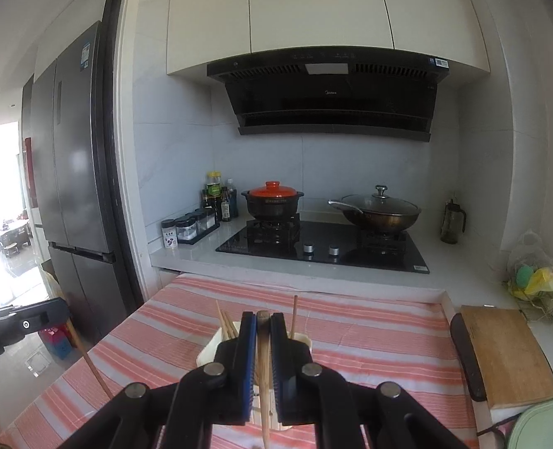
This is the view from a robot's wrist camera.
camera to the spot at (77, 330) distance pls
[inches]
53.3 in
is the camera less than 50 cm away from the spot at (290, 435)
yep
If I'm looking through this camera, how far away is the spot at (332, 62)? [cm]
72.7 cm
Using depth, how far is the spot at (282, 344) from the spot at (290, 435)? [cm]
36.5 cm
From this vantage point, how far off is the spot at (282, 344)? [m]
0.086 m
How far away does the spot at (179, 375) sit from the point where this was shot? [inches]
16.5 in
